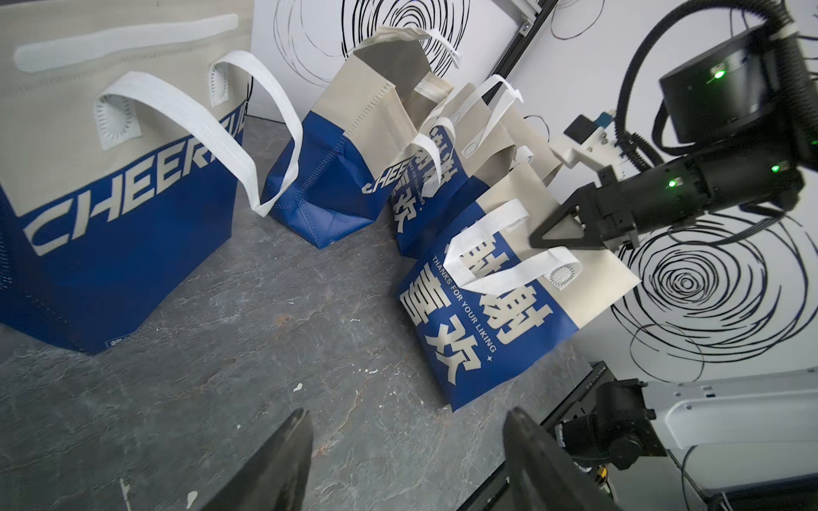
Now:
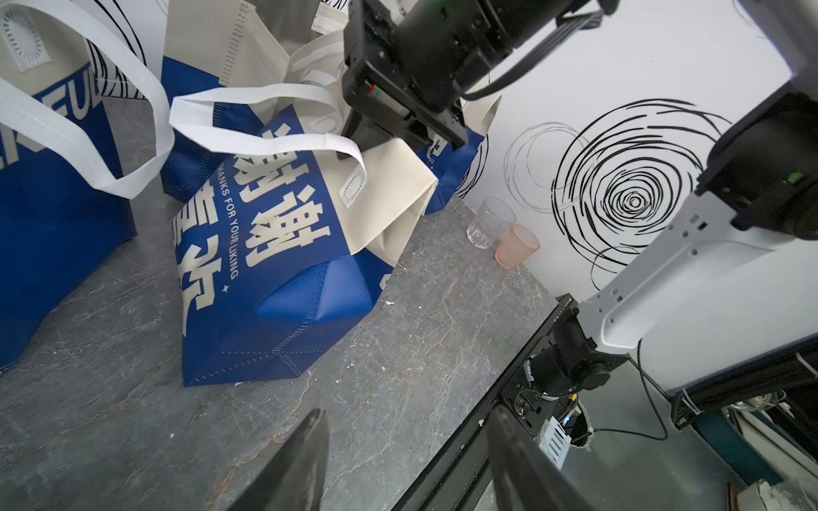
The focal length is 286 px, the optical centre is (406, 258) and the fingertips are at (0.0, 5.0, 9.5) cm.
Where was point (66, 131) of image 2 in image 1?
[247, 164]
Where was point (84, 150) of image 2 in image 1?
[253, 180]
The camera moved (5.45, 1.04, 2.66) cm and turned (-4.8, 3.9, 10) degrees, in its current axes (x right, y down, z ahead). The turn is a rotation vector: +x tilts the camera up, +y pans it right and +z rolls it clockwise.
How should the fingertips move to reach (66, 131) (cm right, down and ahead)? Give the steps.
In image 1: (247, 164)
Lens distortion: small
With the camera's turn undone = (247, 164) rotated by (4.8, -3.9, -10) degrees = (198, 165)
Parallax in x = 198 − 66 = 132 px
Pixels from centre = 198 − 406 = -208 px
Depth = (focal length × move right − pixels from centre × move ahead) ÷ parallax = (286 × 5.45 − (-208) × 2.66) ÷ 132 = (1558.7 − (-553.28)) ÷ 132 = 2111.98 ÷ 132 = 16.0 cm
Right of the camera ≈ -19.0 cm
Down from the camera ≈ -6.7 cm
From the fingertips = (right, down, depth) − fingertips = (-19.0, -6.7, 16.0) − (0.0, 5.0, 9.5) = (-19.0, -11.7, 6.5) cm
Would closing now pinch that exact spot? no
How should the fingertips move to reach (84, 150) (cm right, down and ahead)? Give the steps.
In image 1: (253, 180)
Lens distortion: small
With the camera's turn undone = (253, 180) rotated by (4.8, -3.9, -10) degrees = (209, 182)
Parallax in x = 209 − 84 = 125 px
Pixels from centre = 209 − 406 = -197 px
Depth = (focal length × move right − pixels from centre × move ahead) ÷ parallax = (286 × 5.45 − (-197) × 2.66) ÷ 125 = (1558.7 − (-524.02)) ÷ 125 = 2082.72 ÷ 125 = 16.7 cm
Right of the camera ≈ -18.8 cm
Down from the camera ≈ -5.9 cm
From the fingertips = (right, down, depth) − fingertips = (-18.8, -5.9, 16.7) − (0.0, 5.0, 9.5) = (-18.8, -10.9, 7.2) cm
Would closing now pinch that exact spot? no
